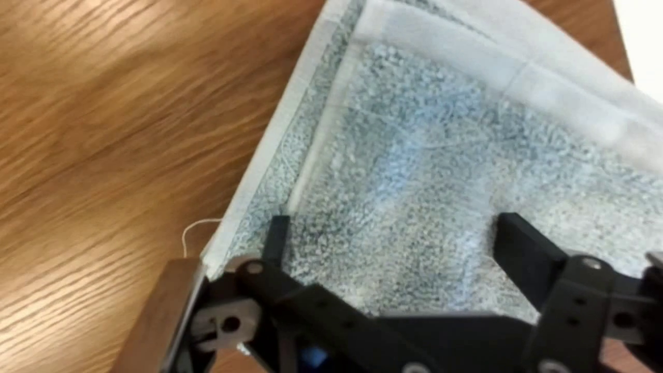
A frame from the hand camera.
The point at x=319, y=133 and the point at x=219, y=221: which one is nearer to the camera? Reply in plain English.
The point at x=319, y=133, by the look of it.
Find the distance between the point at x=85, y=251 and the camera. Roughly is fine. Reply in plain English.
Estimated at 0.17 m.
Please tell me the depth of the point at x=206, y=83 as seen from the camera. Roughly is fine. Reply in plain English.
I'd estimate 0.15 m.
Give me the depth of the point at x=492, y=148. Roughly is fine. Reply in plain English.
Around 0.15 m.
